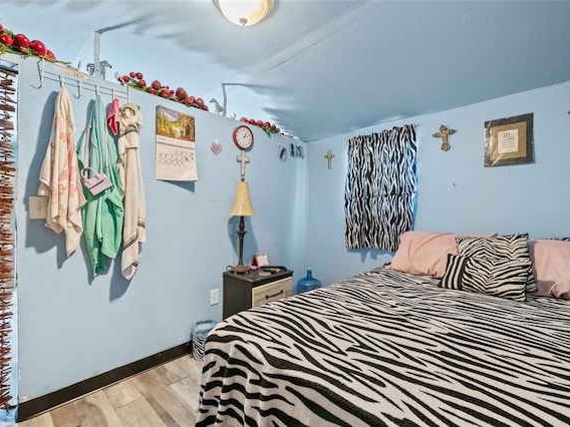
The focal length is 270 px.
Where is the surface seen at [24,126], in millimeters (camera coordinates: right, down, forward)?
(-1417, -472, 1457)

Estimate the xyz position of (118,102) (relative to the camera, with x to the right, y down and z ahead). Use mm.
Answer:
(-1106, -738, 1780)

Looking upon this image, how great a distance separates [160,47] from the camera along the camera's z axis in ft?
5.79

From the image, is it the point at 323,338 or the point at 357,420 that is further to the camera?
the point at 323,338

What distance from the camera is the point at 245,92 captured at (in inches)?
95.0

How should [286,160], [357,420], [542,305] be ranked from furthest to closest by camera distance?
1. [286,160]
2. [542,305]
3. [357,420]

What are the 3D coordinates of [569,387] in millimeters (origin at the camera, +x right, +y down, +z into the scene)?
(764, 468, 713)

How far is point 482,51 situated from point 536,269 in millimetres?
1370

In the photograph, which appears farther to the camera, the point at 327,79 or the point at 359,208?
the point at 359,208

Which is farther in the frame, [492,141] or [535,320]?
[492,141]

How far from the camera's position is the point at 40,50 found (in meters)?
1.47

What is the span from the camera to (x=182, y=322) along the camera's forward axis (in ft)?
7.06

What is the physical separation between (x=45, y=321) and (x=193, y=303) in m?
0.93

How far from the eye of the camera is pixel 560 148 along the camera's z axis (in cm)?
189

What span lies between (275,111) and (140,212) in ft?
5.32

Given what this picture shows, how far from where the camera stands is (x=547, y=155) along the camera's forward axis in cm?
194

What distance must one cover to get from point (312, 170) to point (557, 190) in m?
2.19

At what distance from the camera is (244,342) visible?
1.00 m

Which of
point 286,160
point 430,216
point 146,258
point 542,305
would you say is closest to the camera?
point 542,305

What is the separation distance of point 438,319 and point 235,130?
2121mm

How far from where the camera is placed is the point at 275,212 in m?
2.93

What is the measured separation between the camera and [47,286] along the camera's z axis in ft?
5.04

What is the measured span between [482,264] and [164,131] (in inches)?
92.3
